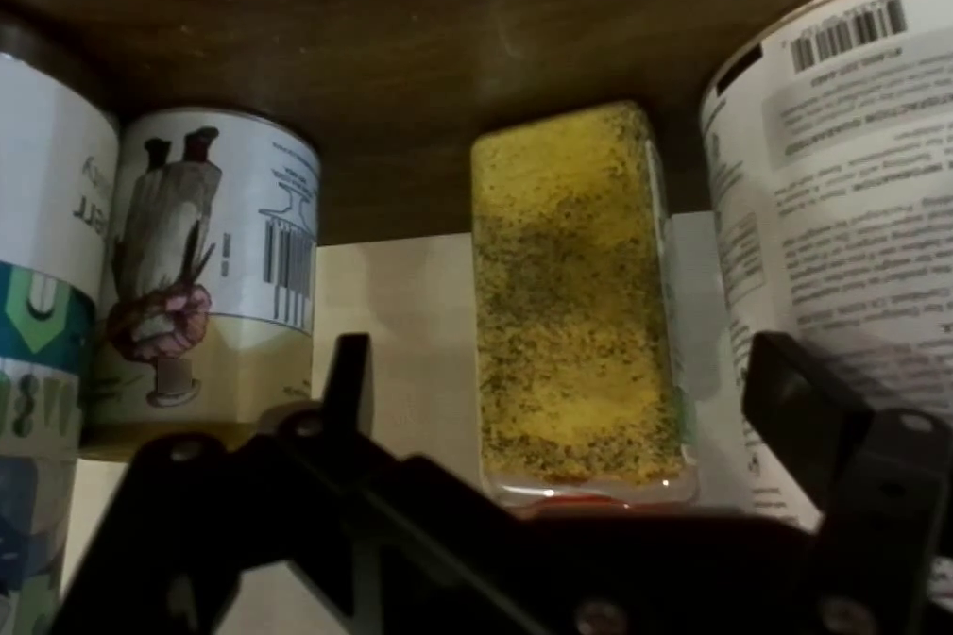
Quick check: the spice bottle wider than 3 in? no
How long is the spice bottle in reality? Round it. I'd guess 4 in.
At what distance from the camera does the spice bottle appear? Round it. Close to 8 in.
